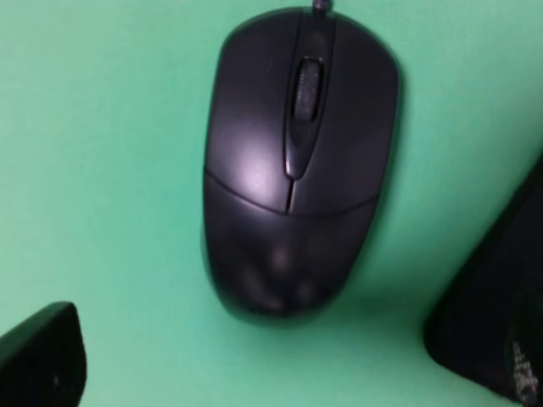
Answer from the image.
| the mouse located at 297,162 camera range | 15.0 cm |
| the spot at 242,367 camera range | 21.6 cm |
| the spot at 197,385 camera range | 21.9 cm |
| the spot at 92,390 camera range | 22.2 cm |
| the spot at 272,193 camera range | 15.2 cm |
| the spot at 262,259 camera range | 16.0 cm |
